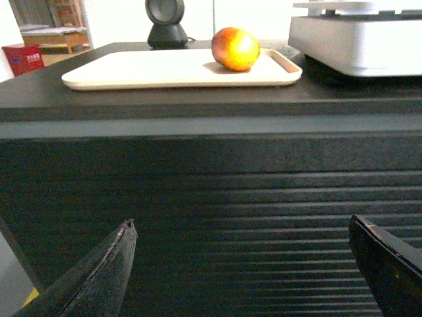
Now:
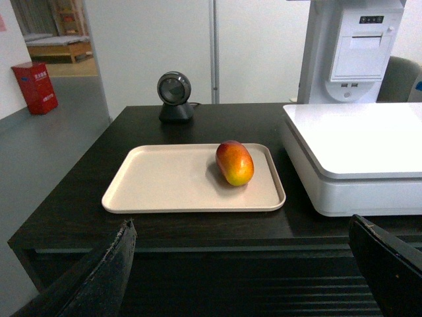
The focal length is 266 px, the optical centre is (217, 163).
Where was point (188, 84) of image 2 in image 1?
[182, 2]
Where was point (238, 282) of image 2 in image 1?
[242, 171]
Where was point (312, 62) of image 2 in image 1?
out of view
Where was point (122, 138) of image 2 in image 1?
hidden
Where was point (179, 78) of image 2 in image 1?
out of view
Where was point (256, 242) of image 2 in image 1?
[265, 107]
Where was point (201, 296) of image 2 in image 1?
[193, 194]
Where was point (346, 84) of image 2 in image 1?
out of view
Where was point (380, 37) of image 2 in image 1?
out of view
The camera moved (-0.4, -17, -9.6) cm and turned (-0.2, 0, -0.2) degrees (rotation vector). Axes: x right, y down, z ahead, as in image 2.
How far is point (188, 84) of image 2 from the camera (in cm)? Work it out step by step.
In image 1: (182, 2)
Lens distortion: small
Corrected for the turn = (182, 2) rotated by (0.2, 0, 0.2) degrees = (182, 1)
Disparity in y = 1 - 84 = -83 px
Pixels from centre = 1 - 163 = -162 px
Depth = (focal length · move down - pixels from centre · move ahead) / disparity = (266 · (-17) - (-162) · (-9.6)) / (-83) = (-4522 - 1555.2) / (-83) = -6077.2 / (-83) = 73.2 cm
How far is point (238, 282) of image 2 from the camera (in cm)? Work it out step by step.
In image 1: (242, 171)
Lens distortion: small
Corrected for the turn = (242, 171) rotated by (0.2, 0, 0.2) degrees = (242, 170)
Disparity in y = 170 - 282 = -112 px
Pixels from centre = 170 - 163 = 7 px
Depth = (focal length · move down - pixels from centre · move ahead) / disparity = (266 · (-17) - 7 · (-9.6)) / (-112) = (-4522 - (-67.2)) / (-112) = -4454.8 / (-112) = 39.8 cm
